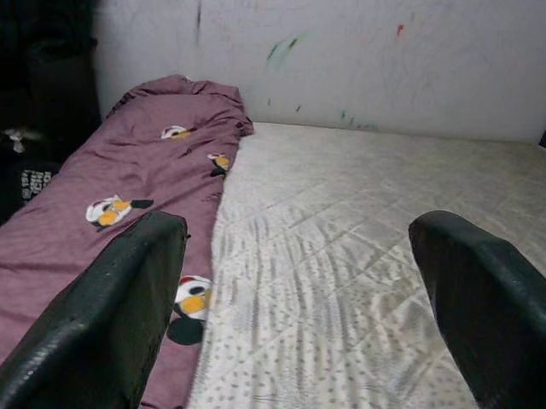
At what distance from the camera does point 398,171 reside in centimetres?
107.8

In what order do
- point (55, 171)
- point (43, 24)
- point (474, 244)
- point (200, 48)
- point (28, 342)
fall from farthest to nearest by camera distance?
point (200, 48) → point (55, 171) → point (43, 24) → point (474, 244) → point (28, 342)

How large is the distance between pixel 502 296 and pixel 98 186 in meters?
0.872

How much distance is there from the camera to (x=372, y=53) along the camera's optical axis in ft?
4.139

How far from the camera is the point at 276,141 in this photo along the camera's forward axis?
1.188 metres

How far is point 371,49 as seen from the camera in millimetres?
1255

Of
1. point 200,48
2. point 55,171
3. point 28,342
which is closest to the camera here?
point 28,342

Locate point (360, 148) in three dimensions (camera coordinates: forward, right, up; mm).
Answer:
(1211, 300, 183)

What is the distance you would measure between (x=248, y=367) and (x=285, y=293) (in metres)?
0.150

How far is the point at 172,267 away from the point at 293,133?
1219 millimetres

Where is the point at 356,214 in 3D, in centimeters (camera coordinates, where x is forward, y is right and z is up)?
(83.7, 19.7, -3.2)

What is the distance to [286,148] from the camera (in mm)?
1145

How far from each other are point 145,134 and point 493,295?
1.084 metres

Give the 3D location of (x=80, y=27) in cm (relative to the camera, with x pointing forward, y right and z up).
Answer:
(101.4, -56.6, 50.8)

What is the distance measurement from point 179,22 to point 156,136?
1.468 feet

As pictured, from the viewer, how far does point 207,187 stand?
84.2 cm

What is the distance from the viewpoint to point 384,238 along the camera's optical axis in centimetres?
76.4

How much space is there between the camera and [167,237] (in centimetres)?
8.4

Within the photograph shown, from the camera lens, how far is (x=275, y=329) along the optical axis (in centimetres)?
53.6

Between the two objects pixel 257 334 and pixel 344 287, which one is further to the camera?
pixel 344 287

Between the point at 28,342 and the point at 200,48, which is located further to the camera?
the point at 200,48

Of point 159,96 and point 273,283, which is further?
point 159,96

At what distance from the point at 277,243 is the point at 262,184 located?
24.5cm
